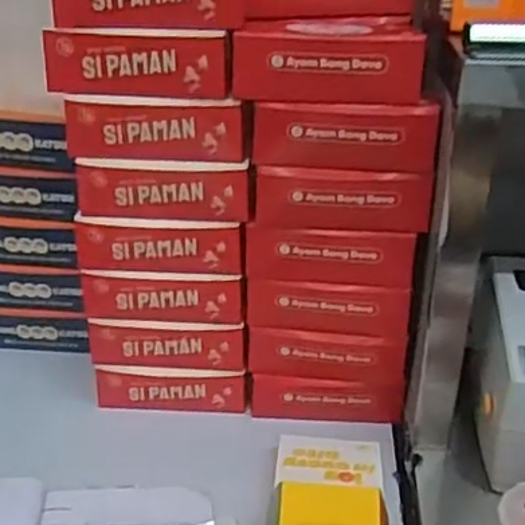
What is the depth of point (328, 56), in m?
0.74
